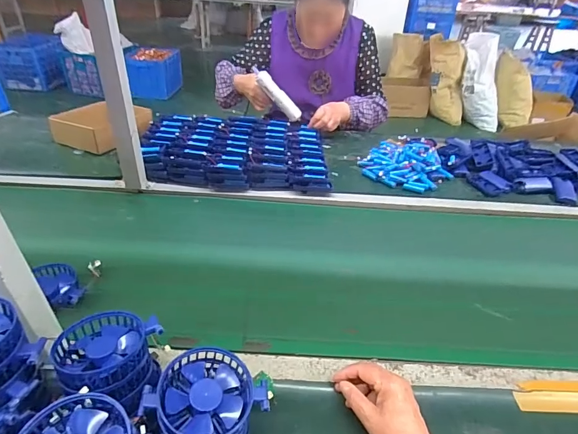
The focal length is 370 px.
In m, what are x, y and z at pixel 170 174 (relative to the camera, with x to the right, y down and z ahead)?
(-0.278, -0.099, 0.865)

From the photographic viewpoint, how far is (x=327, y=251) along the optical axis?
78.4cm

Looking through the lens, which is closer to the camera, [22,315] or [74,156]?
[22,315]

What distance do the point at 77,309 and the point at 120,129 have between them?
14.27 inches

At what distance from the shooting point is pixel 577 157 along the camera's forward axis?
942mm

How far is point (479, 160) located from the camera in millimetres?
954

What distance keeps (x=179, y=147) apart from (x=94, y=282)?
405 millimetres

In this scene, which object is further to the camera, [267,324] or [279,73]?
[279,73]

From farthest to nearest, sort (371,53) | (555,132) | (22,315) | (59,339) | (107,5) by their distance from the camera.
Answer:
(555,132)
(371,53)
(107,5)
(22,315)
(59,339)

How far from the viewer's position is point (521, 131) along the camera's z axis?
1.43 m

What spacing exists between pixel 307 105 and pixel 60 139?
0.71m

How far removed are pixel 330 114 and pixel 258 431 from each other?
837 millimetres

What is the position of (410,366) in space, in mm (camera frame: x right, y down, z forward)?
(169, 209, 516)

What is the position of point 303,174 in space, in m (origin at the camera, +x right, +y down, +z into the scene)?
(0.035, -0.098, 0.854)

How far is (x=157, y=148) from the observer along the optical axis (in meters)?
0.87

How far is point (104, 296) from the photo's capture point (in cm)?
62.9

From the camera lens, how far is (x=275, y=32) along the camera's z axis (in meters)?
1.12

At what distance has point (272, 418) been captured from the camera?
0.46 meters

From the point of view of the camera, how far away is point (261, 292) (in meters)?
0.76

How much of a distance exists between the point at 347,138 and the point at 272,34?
393 millimetres

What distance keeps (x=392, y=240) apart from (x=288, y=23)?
2.391ft

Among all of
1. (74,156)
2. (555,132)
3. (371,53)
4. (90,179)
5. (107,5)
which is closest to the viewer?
(107,5)
